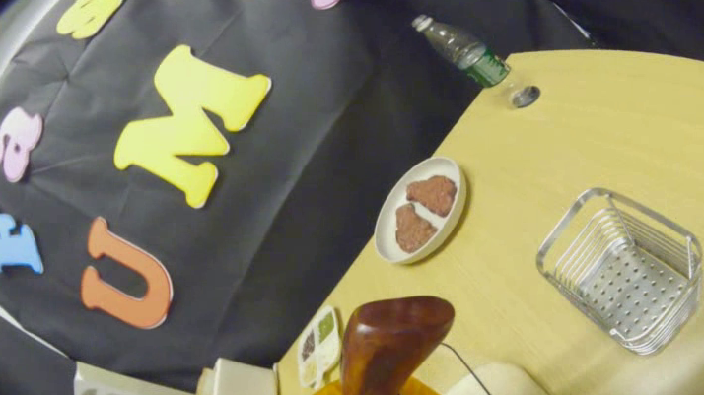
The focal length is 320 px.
Could you estimate how far the wooden spoon at (x=388, y=349) is from the camera? It's roughly 7.4 cm from the lens.
As seen in the photo, which lies farther from the camera: pixel (x=598, y=253) or pixel (x=291, y=155)? I'd go with pixel (x=291, y=155).
Is the gap between the camera and pixel (x=389, y=247) smaller than 120 cm? Write 1 for yes and 0 for no. 1
Taking depth into account, what's the distance between pixel (x=291, y=155) and the wooden spoon at (x=388, y=349)? Approximately 62.3 cm.
Which is further off, pixel (x=425, y=338) or pixel (x=419, y=35)? Pixel (x=419, y=35), by depth.
